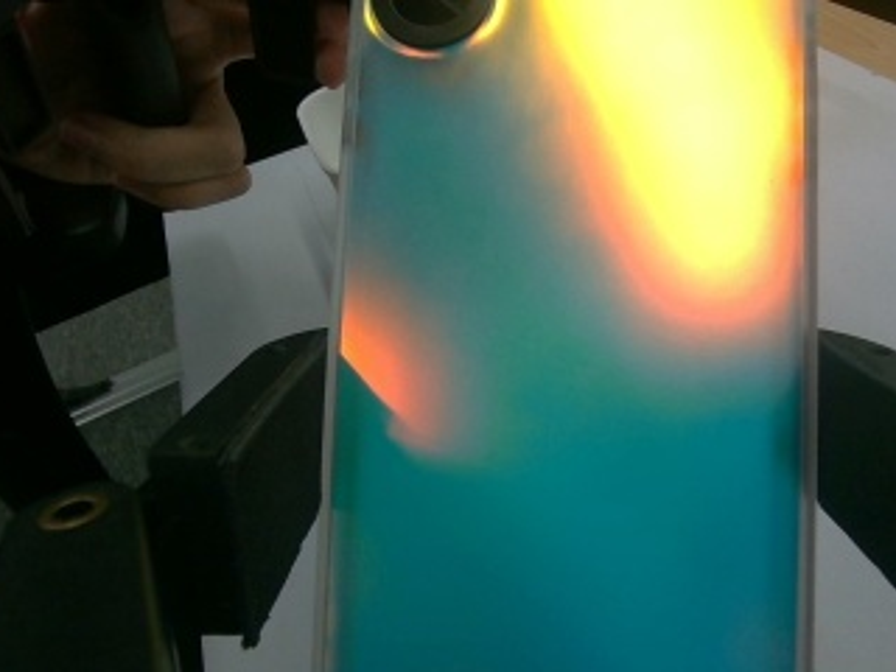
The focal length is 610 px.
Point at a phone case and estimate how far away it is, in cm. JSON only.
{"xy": [564, 525], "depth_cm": 8.0}
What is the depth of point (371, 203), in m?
0.085
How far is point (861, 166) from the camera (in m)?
0.364
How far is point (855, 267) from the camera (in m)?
0.315
